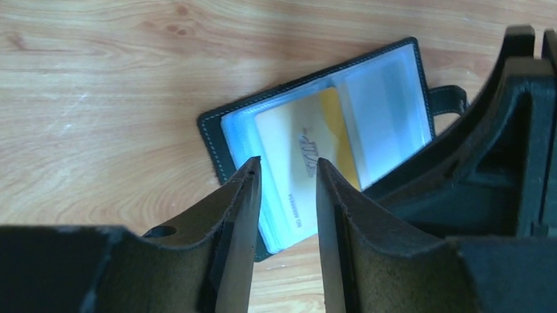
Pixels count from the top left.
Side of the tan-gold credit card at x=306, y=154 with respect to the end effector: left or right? Right
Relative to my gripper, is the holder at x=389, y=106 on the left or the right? Right
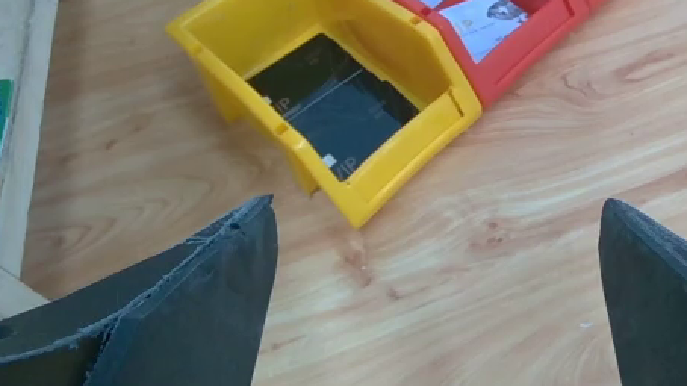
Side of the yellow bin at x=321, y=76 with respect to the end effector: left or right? Left
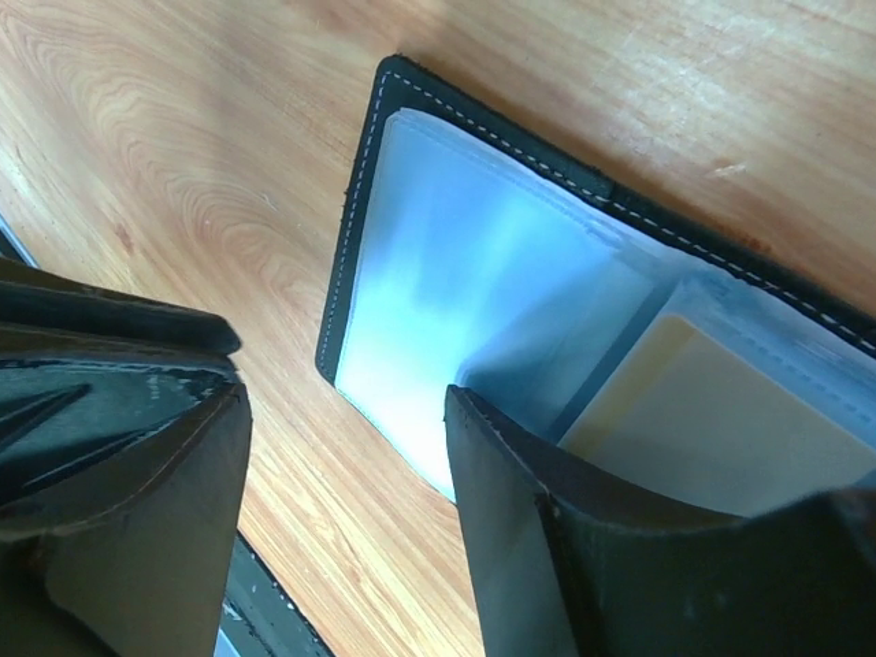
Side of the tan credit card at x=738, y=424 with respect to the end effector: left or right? Right
